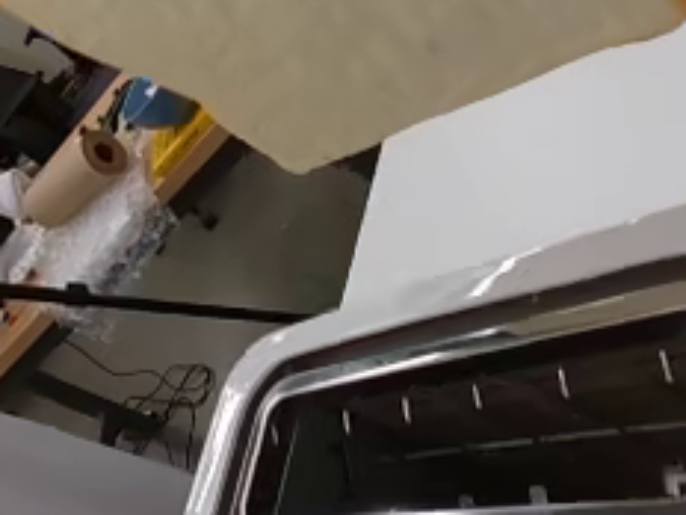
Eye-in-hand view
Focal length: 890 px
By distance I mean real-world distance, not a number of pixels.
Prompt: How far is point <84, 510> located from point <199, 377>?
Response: approx. 1.39 m

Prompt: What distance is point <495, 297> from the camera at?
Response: approx. 0.21 m

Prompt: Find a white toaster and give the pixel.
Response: <489, 483>

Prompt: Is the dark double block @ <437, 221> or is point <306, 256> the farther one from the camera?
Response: I can't find the dark double block in this picture.

